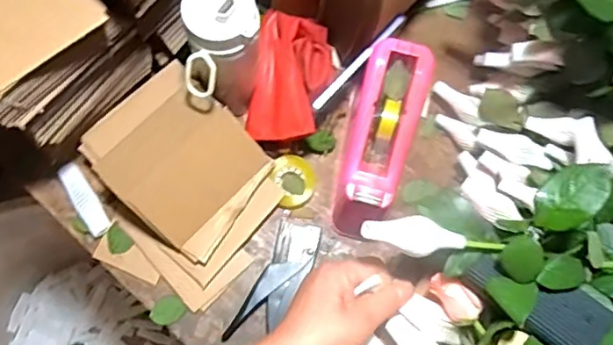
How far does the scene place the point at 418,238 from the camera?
0.432 meters

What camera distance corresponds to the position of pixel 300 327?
43.1cm

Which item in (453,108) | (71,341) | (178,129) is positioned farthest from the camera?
(71,341)

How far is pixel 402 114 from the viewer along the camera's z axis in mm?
601

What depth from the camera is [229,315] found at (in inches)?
24.77

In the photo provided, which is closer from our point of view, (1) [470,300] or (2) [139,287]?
(1) [470,300]

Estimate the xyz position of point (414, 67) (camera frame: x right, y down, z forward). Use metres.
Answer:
(0.114, -0.112, 0.600)

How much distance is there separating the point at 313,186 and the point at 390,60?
16.7 cm

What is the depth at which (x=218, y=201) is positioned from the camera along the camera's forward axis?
2.037 feet

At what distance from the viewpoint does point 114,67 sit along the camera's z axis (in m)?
0.578

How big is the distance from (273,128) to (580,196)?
1.044ft

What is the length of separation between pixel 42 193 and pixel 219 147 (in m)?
0.225

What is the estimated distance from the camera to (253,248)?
64.4 cm

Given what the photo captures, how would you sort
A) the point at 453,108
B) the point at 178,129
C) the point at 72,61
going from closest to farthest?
the point at 72,61 → the point at 178,129 → the point at 453,108

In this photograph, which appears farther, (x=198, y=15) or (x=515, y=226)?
(x=198, y=15)

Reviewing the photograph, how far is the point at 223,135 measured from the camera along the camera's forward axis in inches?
23.91

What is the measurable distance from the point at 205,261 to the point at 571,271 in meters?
0.366

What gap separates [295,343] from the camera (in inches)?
16.73

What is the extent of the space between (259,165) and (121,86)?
6.77 inches

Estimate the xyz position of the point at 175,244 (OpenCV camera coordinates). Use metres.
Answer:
(-0.142, 0.078, 0.611)

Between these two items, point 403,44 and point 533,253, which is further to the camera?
point 403,44

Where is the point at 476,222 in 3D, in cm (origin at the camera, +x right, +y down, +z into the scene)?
(14.0, 4.1, 46.6)

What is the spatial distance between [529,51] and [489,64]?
0.064m
